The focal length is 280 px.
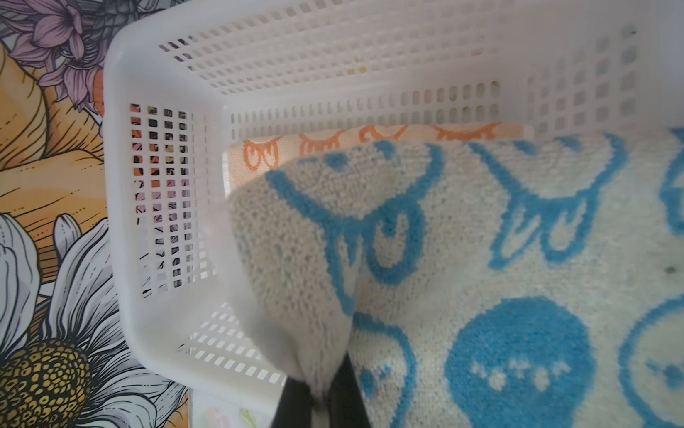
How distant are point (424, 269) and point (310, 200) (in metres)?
0.044

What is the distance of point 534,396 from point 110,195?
0.296 meters

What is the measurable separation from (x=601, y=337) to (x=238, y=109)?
12.07 inches

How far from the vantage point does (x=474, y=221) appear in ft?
0.283

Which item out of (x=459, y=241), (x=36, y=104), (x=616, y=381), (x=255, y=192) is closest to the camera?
(x=255, y=192)

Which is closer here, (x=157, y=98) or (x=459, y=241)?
(x=459, y=241)

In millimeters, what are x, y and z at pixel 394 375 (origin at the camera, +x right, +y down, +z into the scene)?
(17, 51, 99)

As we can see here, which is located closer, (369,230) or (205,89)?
(369,230)

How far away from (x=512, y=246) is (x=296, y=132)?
0.228 metres

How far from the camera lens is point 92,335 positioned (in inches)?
11.63

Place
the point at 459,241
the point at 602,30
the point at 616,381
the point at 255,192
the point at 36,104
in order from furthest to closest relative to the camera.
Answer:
the point at 36,104, the point at 602,30, the point at 616,381, the point at 459,241, the point at 255,192

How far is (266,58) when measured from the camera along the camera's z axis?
0.221 metres

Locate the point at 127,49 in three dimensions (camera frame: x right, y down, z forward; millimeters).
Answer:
(-170, -121, 202)

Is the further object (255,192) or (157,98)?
(157,98)

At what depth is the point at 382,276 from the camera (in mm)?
88

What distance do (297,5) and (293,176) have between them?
0.152 meters

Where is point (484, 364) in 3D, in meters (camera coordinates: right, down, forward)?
(0.048, 0.047, 0.102)

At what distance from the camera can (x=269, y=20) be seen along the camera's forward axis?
0.589ft

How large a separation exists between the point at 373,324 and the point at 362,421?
0.101 ft

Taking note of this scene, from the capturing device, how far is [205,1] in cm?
17.3

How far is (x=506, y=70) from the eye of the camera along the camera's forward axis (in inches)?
8.51

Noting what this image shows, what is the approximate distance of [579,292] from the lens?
0.329 feet

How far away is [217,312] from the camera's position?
0.918ft
